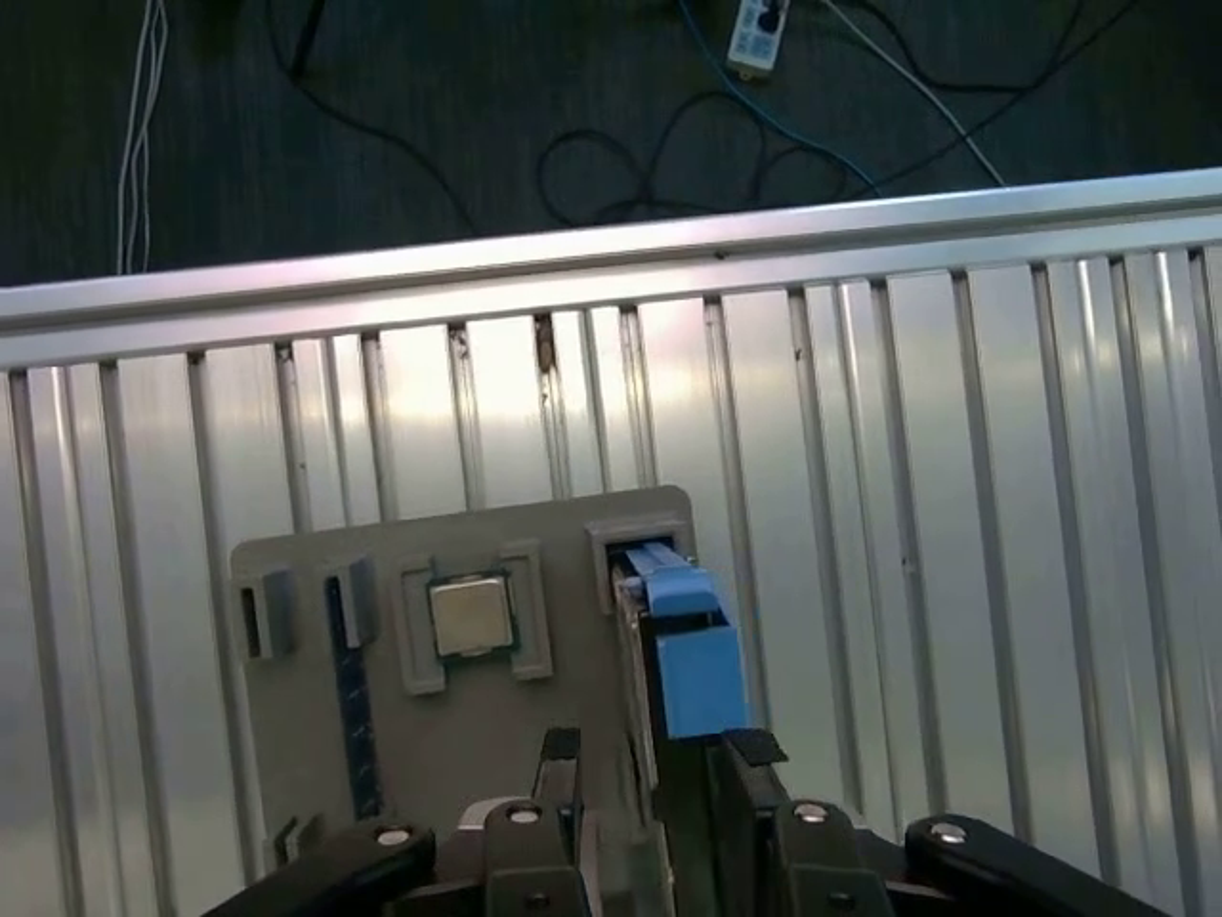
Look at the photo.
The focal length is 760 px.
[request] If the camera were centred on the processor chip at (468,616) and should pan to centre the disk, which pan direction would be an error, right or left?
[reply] left
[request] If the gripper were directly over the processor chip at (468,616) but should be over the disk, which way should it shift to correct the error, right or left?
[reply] right
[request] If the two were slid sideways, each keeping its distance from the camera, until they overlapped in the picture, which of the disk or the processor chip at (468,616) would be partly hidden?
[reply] the processor chip
